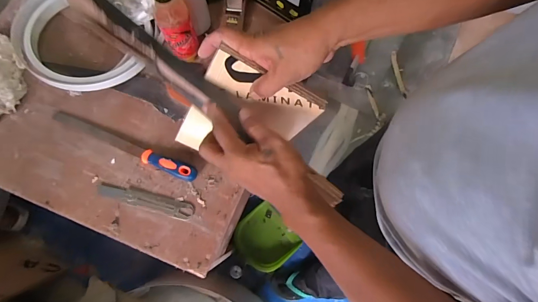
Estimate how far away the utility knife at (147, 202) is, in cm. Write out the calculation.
Opposite edges: (97, 186), (194, 213)
Real size parallel to the image plane: about 17.8 cm
Size in pixels = sqrt((194 - 97)^2 + (213 - 186)^2) = 101 px
Focal length: about 310 px
Distance from the camera = focal length * real size / size in pixels = 310 * 17.8 / 101 = 54.6 cm
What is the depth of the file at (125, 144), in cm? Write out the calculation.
Opposite edges: (53, 114), (197, 176)
Real size parallel to the image plane: about 28.5 cm
Size in pixels = sqrt((197 - 53)^2 + (176 - 114)^2) = 157 px
Distance from the camera = focal length * real size / size in pixels = 310 * 28.5 / 157 = 56.3 cm
